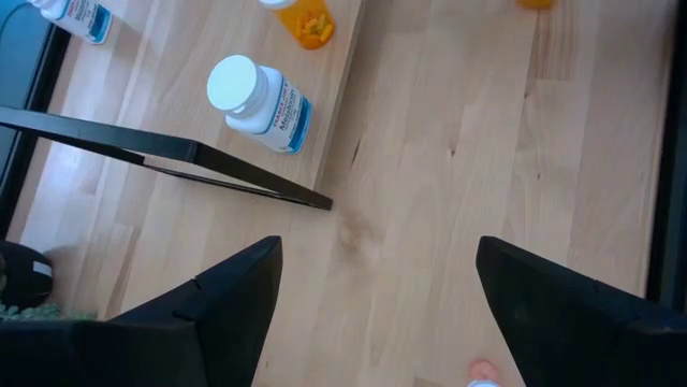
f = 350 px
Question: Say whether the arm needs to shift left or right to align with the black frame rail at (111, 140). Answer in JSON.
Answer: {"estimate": "left"}

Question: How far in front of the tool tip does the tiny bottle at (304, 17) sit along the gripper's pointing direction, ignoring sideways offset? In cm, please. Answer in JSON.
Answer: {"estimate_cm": 21.2}

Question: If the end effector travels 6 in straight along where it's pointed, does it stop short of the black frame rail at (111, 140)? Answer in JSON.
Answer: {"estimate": false}

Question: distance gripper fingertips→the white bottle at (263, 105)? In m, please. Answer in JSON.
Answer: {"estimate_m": 0.169}

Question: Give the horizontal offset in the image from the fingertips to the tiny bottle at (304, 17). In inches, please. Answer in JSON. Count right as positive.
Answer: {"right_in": -1.8}

